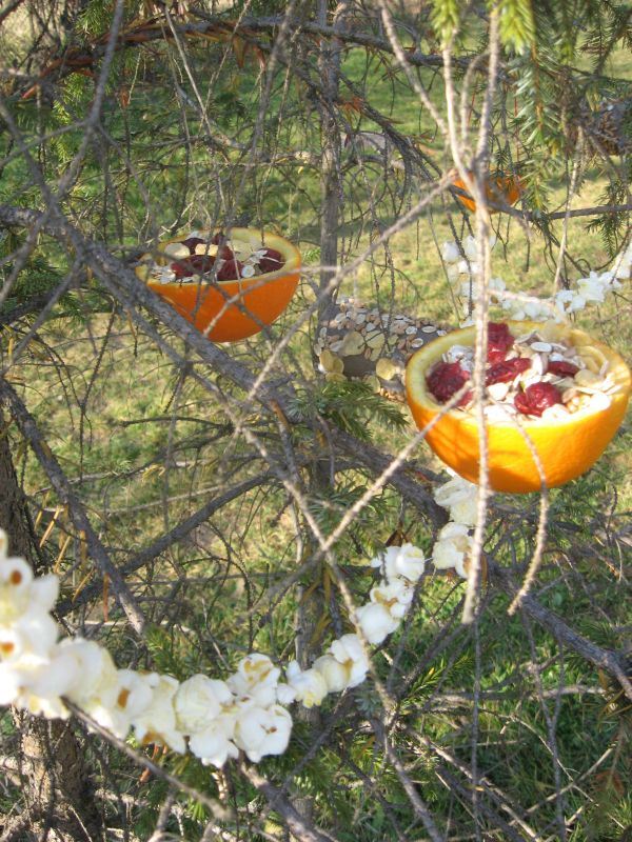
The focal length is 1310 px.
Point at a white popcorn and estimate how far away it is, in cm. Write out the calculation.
Pixel: (92, 675)
Edge pixels: (80, 638), (96, 717)
Span in the image = sqrt((96 - 80)**2 + (717 - 638)**2) = 81 px
Real span ~ 2.6 cm
Distance from the camera = focal length * real span / span in the image = 1310 * 2.6 / 81 = 42.0 cm
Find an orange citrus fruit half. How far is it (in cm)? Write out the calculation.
Pixel: (231, 296)
Edge pixels: (155, 292), (296, 281)
Span in the image = sqrt((296 - 155)**2 + (292 - 281)**2) = 141 px
Real span ~ 7.0 cm
Distance from the camera = focal length * real span / span in the image = 1310 * 7.0 / 141 = 65.0 cm
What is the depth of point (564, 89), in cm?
48.6
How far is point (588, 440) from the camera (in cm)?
53.3
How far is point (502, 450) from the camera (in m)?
0.521
